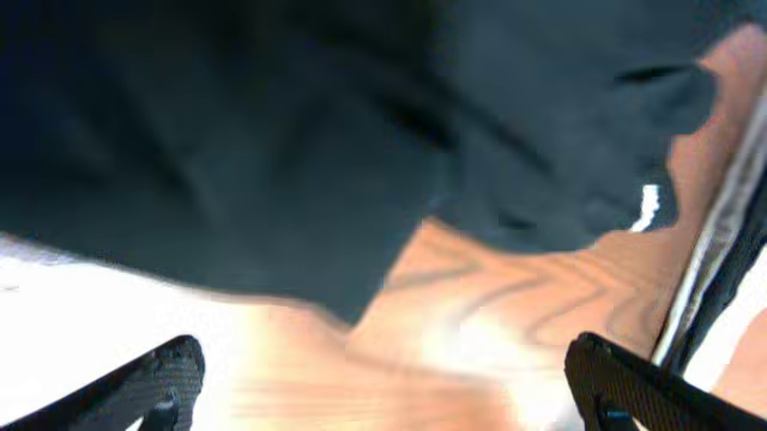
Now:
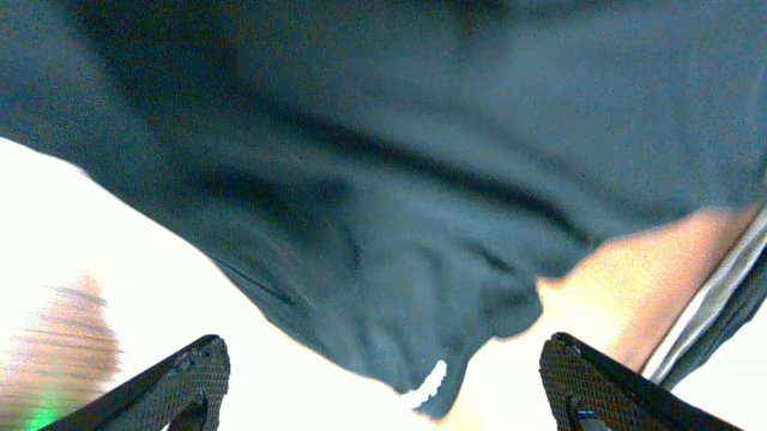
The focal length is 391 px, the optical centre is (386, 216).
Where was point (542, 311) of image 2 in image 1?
hidden
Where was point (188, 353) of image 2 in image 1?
on the gripper
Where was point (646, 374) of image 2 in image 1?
[670, 329]
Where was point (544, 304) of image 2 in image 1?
hidden
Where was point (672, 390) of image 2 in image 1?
[704, 341]
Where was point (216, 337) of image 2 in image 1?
on the gripper
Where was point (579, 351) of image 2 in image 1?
on the gripper
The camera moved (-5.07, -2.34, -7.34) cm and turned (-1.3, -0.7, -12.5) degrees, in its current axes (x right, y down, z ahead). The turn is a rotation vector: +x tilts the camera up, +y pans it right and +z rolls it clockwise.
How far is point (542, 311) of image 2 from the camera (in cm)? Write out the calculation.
Same point in image 1: hidden, so can't triangulate
Estimated depth ≈ 34.1 cm
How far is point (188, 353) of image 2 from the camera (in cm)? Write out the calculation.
Same point in image 1: it moves with the camera, so can't triangulate
Estimated depth ≈ 7.9 cm
